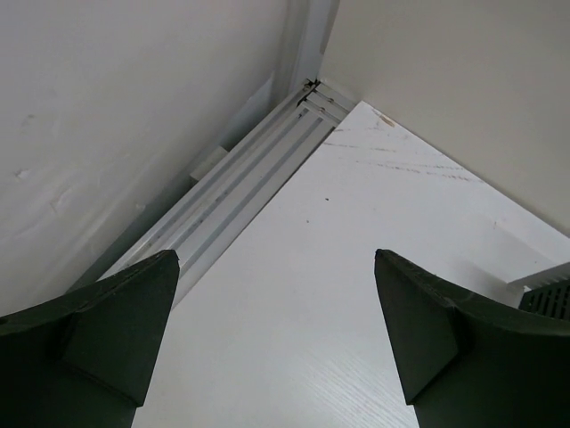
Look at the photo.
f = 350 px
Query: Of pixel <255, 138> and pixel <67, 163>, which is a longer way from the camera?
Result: pixel <255, 138>
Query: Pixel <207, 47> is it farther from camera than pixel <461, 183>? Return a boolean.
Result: false
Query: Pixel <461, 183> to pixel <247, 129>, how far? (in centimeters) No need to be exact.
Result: 41
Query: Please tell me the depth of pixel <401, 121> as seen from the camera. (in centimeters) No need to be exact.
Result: 59
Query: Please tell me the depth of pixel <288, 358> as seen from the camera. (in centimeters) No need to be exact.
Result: 41
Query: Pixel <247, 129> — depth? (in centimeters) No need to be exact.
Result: 71
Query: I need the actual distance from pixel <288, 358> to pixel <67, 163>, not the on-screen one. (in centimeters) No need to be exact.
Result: 31
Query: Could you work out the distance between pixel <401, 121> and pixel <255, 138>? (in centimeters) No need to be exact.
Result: 25
